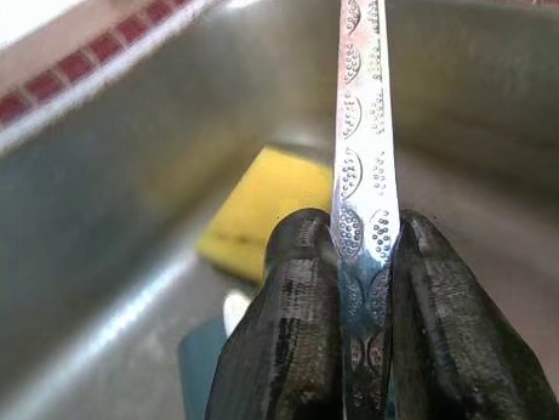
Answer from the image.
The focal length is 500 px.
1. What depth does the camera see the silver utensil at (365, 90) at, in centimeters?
11.0 cm.
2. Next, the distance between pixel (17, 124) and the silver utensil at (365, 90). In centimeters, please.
19.4 cm.
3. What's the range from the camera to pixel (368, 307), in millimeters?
85 mm.
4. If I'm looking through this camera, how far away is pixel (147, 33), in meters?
0.263 m.
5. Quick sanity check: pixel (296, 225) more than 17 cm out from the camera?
No.
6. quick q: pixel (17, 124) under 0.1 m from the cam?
No.
